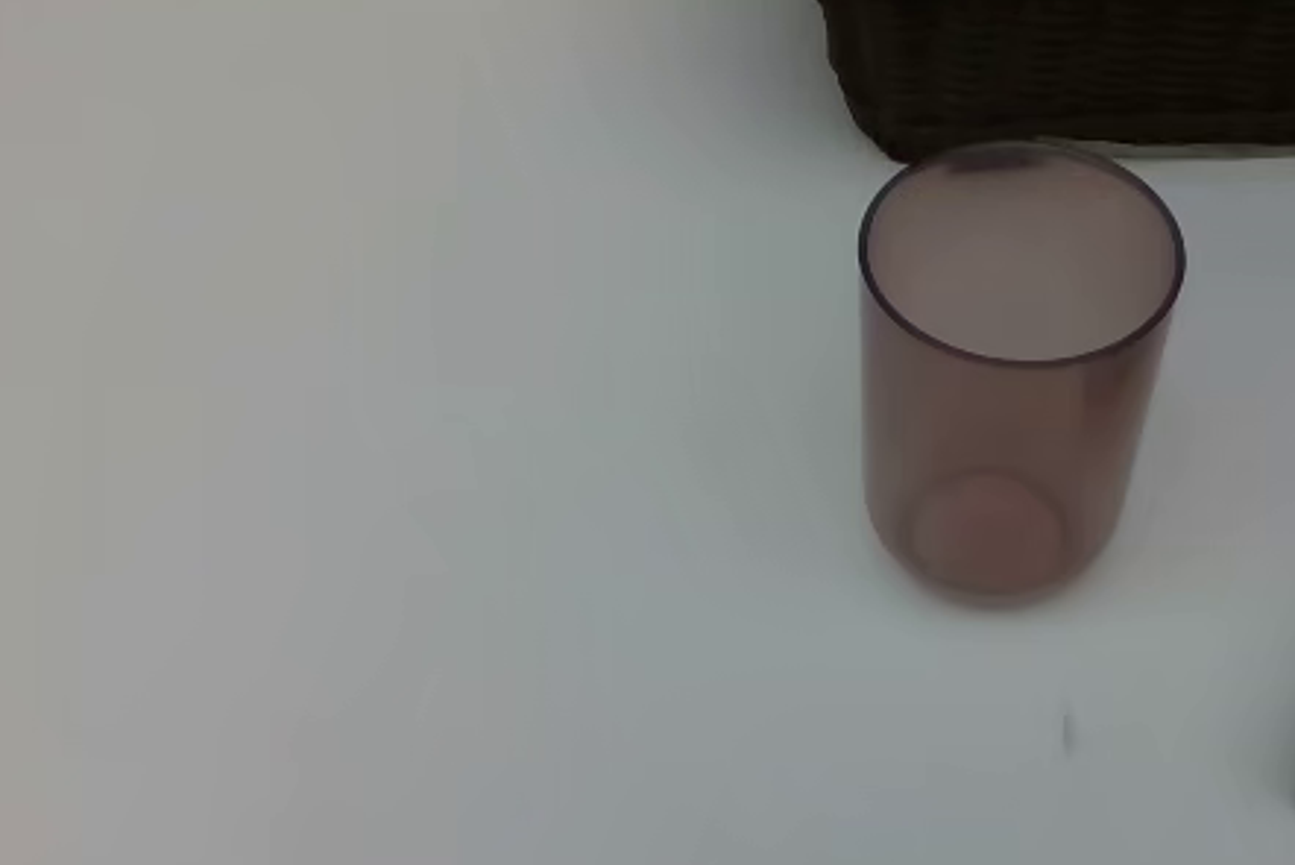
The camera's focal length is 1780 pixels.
the translucent mauve plastic cup @ (1023, 367) grip opening (mm): 65
lens-to-translucent mauve plastic cup @ (1023, 367) distance (mm): 365
the translucent mauve plastic cup @ (1023, 367) longest dimension (mm): 113
